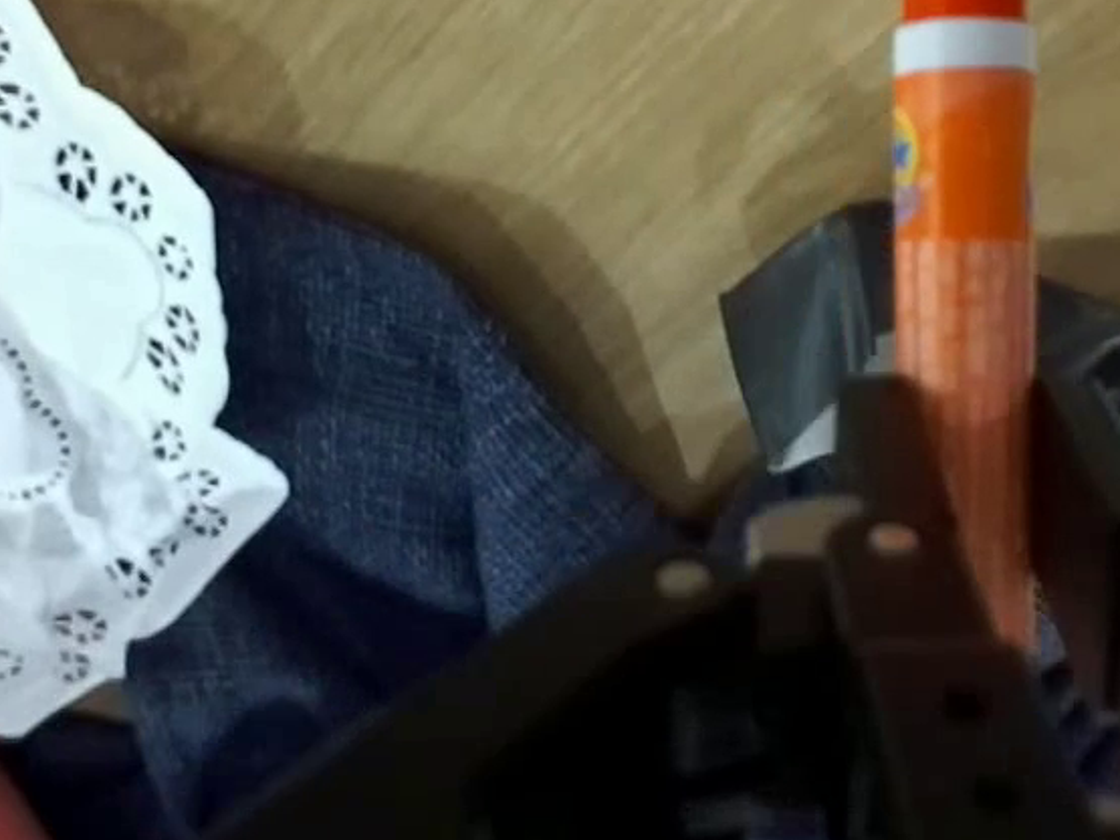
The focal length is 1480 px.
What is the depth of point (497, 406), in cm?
35.7
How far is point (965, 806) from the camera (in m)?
0.088
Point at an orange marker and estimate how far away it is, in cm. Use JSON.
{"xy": [969, 41], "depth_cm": 16.3}
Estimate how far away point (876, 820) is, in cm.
9.3
